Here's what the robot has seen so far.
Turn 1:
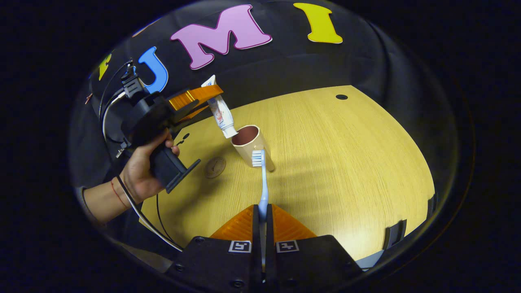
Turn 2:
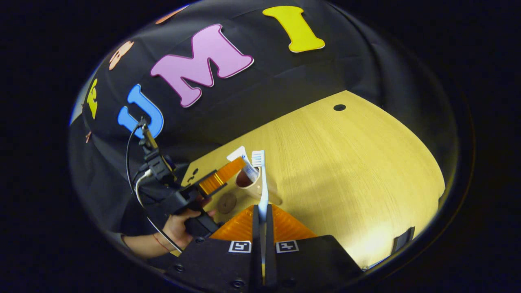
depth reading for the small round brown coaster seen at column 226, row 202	400 millimeters.
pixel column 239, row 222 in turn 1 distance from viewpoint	99 millimeters.
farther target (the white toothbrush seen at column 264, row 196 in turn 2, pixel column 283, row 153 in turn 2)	Pixel column 283, row 153 in turn 2.
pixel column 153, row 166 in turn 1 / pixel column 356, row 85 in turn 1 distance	837 millimeters.
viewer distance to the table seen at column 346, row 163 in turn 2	274 millimeters.
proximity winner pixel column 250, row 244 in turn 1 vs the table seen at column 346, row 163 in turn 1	Pixel column 250, row 244 in turn 1.
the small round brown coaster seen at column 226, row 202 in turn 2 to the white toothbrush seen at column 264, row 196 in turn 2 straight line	315 millimeters.
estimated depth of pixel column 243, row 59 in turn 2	364 millimeters.
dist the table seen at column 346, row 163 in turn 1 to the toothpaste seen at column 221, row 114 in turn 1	308 millimeters.
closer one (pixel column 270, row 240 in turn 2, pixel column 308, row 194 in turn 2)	Pixel column 270, row 240 in turn 2.
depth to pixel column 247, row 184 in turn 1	310 millimeters.
